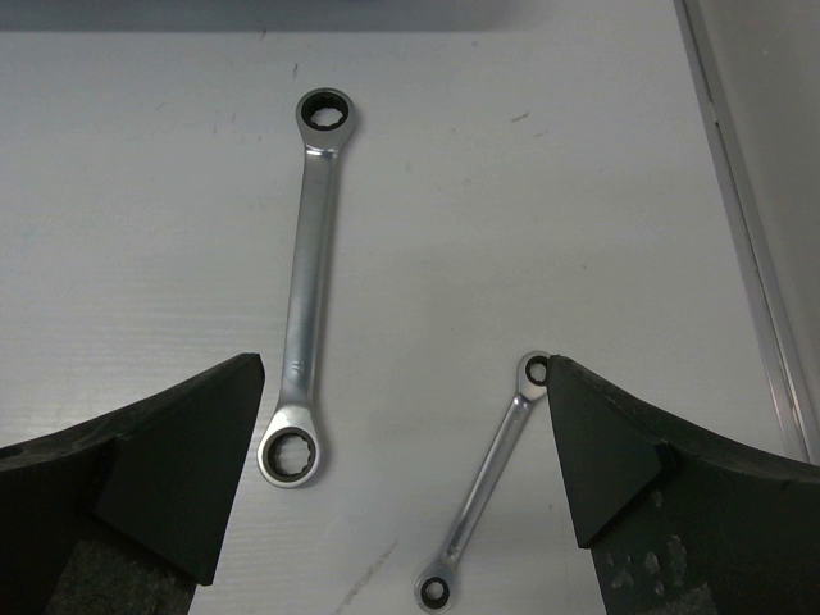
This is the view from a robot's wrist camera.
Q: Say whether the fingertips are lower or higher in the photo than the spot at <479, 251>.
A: lower
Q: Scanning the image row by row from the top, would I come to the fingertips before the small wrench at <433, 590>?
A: yes
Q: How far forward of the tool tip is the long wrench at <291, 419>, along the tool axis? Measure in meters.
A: 0.037
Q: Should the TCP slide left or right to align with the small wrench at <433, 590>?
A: right
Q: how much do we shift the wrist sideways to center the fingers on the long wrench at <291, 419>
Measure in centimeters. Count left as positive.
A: 6.0
